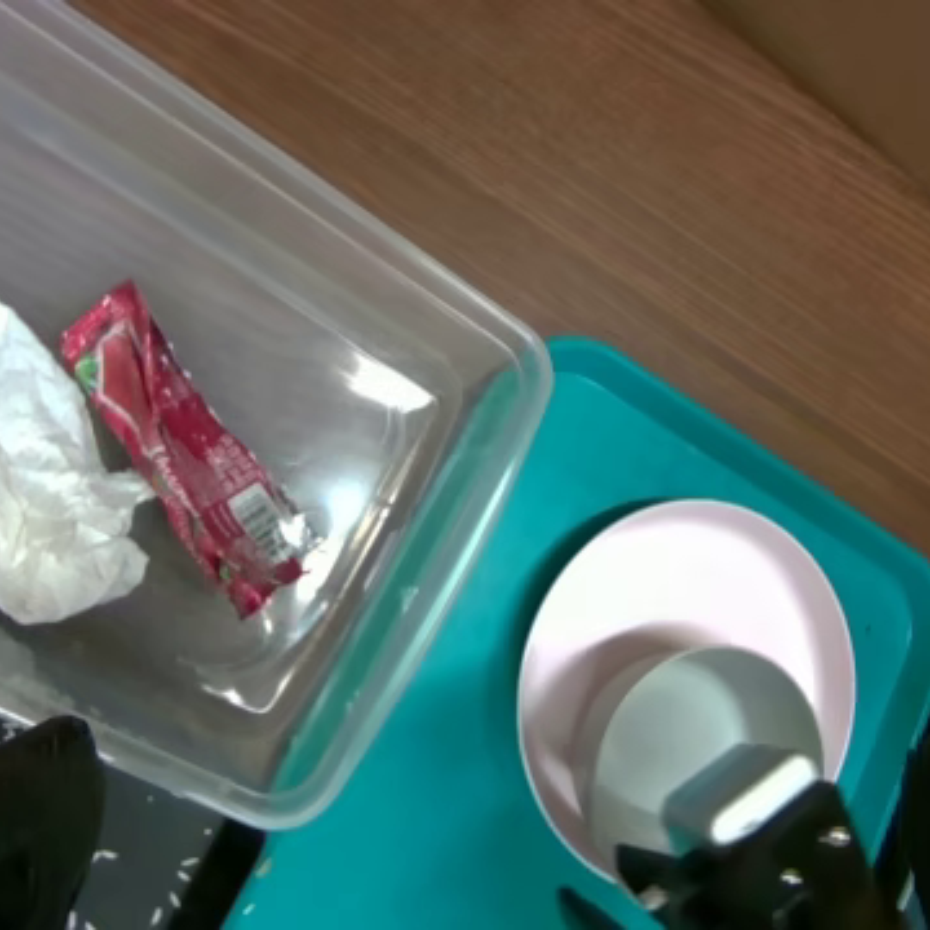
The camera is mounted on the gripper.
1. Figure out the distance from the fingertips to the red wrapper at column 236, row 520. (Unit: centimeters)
about 24.9 cm
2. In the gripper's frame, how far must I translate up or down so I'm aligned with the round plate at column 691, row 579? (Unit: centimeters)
16.3 cm down
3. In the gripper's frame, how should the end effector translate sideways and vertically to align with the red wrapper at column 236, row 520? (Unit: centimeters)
10.4 cm left, 8.7 cm down
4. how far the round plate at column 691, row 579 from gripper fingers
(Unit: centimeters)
about 33.8 cm
